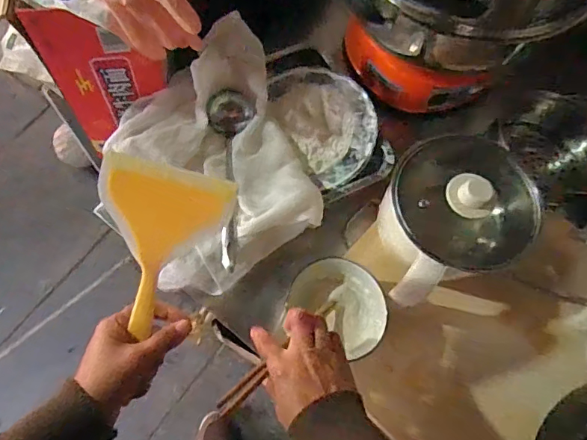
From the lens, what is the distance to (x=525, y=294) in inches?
26.85

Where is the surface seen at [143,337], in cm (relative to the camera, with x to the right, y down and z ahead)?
(-13.9, 10.8, 42.3)

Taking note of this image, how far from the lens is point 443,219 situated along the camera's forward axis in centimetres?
64.9

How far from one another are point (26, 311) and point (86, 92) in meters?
0.947

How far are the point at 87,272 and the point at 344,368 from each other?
1092mm

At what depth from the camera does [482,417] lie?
0.613 meters

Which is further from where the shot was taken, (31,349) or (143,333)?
(31,349)

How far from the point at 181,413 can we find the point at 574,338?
1012mm

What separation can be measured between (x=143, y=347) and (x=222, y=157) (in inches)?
13.57

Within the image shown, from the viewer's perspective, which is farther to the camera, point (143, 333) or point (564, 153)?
point (564, 153)

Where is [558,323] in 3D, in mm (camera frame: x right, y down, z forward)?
(333, 130, 665)

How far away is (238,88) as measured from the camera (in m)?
0.675

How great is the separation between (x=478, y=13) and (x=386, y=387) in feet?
1.585

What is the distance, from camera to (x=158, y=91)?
674 mm

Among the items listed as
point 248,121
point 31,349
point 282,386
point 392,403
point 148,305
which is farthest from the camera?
point 31,349

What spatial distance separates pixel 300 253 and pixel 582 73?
0.558 meters

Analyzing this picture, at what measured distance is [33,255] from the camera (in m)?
1.373

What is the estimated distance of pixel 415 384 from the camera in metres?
0.636

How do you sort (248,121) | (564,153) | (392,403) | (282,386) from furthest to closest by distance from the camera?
(564,153), (248,121), (392,403), (282,386)

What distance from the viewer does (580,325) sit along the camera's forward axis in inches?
25.61

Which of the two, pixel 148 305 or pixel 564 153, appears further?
pixel 564 153

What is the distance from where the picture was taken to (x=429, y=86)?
0.707 m

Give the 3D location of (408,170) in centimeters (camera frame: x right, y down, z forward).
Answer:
(14.9, -6.8, 65.2)
